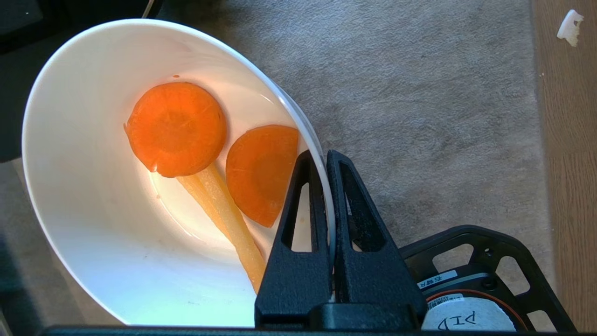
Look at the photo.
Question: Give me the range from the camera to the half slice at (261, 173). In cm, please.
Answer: 13.4 cm.

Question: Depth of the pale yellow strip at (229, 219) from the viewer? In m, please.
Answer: 0.139 m.

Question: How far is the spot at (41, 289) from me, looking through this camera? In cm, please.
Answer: 106.9 cm.

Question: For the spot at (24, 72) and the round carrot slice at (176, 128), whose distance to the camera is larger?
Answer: The spot at (24, 72).

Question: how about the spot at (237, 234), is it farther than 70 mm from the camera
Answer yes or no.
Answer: Yes.

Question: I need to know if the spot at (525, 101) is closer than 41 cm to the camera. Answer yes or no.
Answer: No.

